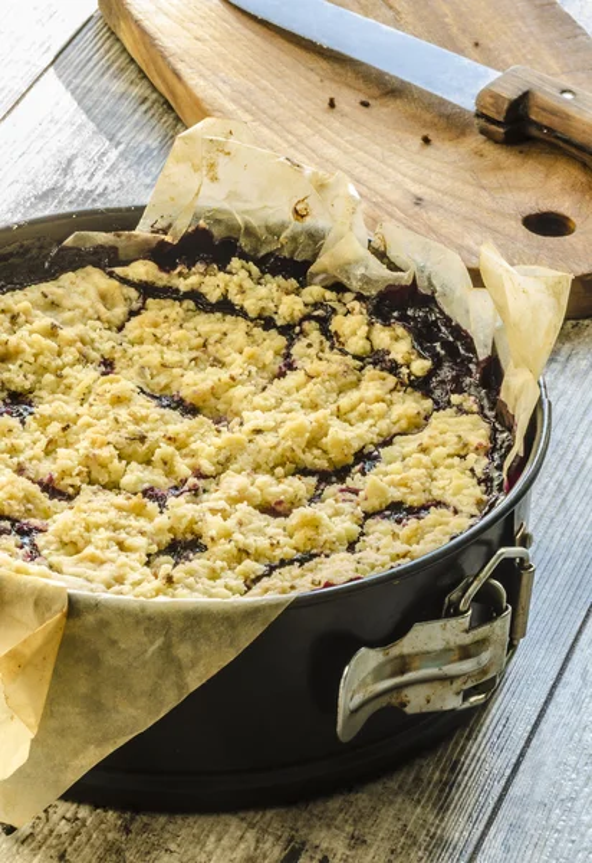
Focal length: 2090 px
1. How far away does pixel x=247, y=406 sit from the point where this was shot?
Maybe 692 mm.
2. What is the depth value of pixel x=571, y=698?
Depth: 679 mm.
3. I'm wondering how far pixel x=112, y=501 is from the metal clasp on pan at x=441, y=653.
About 116 mm apart.
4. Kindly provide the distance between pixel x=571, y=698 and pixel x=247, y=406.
Straight line: 142 mm.
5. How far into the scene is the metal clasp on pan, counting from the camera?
About 609 mm.
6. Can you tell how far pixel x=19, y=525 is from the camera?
That's 639 mm.
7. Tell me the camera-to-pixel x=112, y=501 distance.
That's 649 mm.
